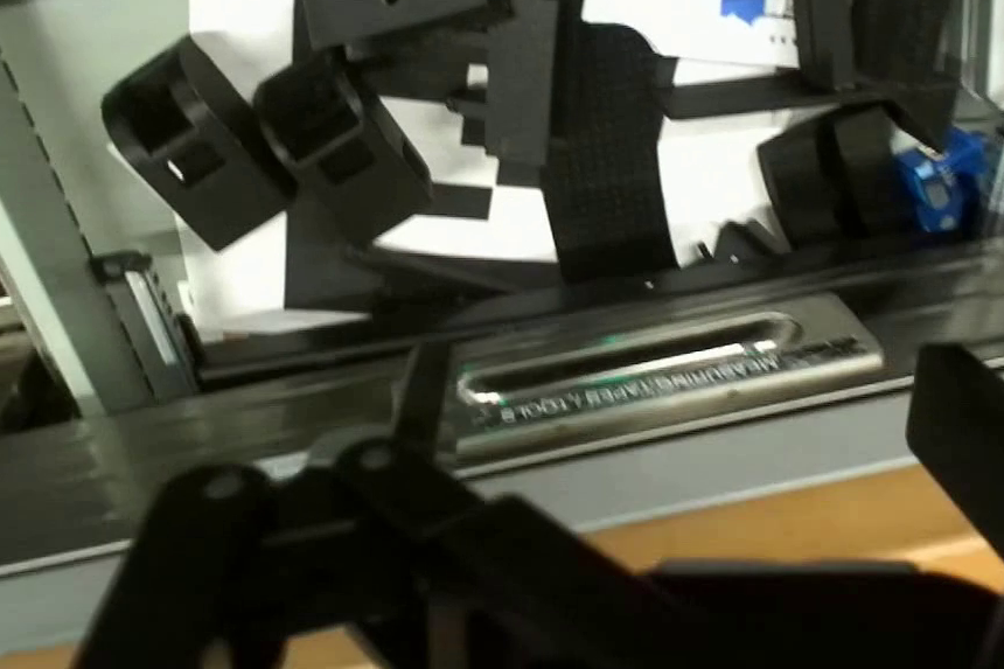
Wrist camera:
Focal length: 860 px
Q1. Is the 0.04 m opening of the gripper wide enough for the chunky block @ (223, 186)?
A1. Nope

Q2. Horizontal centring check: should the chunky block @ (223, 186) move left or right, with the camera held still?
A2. Right

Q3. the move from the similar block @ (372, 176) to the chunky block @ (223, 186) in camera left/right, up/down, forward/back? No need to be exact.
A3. 0.06 m left, 0.00 m down, 0.01 m back

